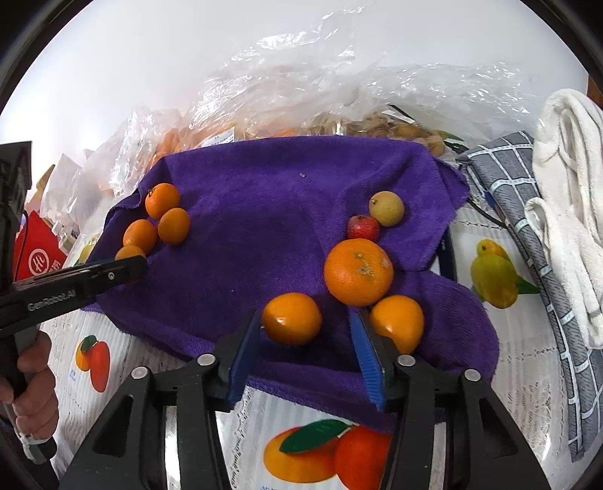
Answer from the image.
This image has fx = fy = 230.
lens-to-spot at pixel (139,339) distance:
15.1 cm.
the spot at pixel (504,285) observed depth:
13.1 cm.
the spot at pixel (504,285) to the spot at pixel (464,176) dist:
10.3 cm.
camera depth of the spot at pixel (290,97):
22.4 cm.
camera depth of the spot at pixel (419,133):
21.1 cm.
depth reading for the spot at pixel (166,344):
11.8 cm.
